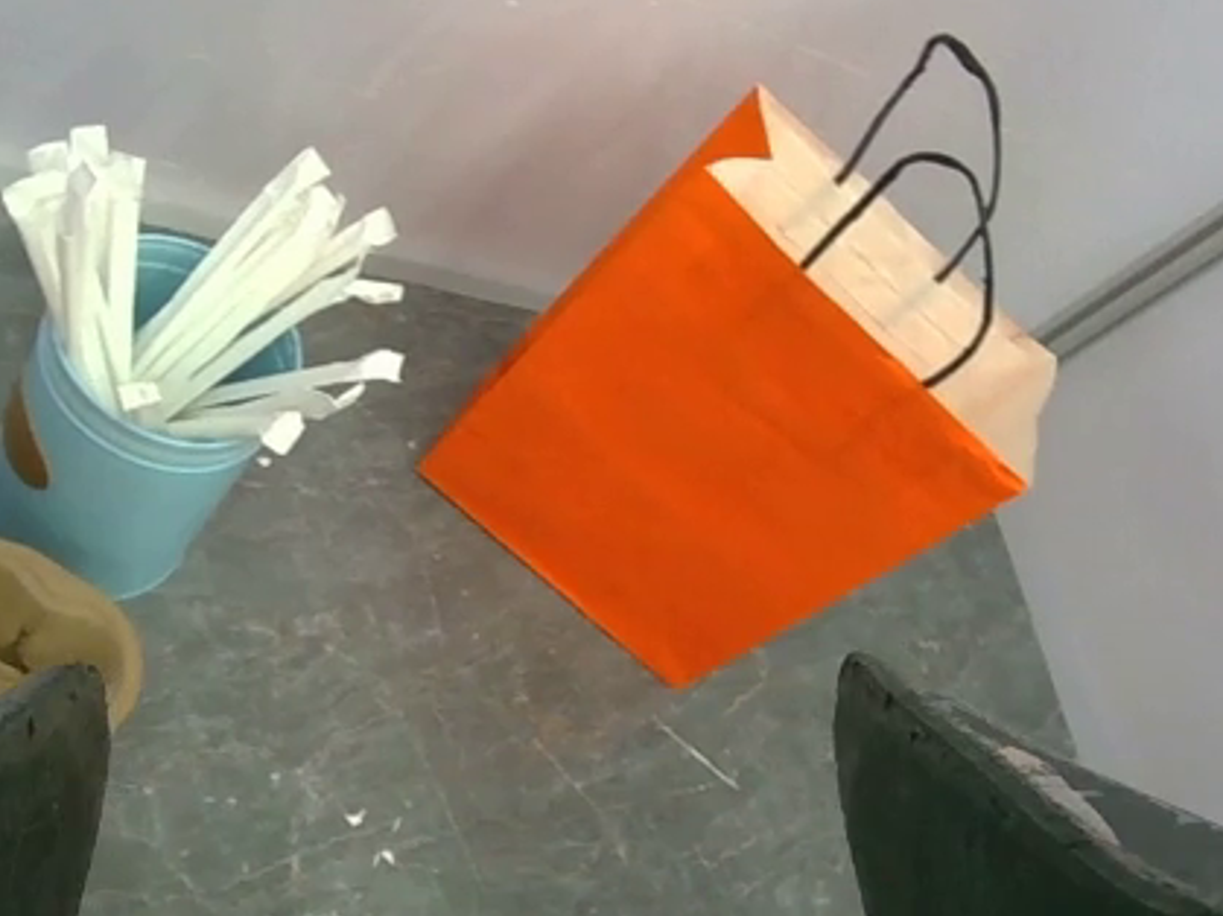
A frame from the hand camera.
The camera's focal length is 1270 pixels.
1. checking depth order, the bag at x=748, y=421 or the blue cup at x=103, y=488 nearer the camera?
the blue cup
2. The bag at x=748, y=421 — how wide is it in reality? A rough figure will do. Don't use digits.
eight inches
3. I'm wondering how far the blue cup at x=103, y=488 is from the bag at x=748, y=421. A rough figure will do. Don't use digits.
twelve inches
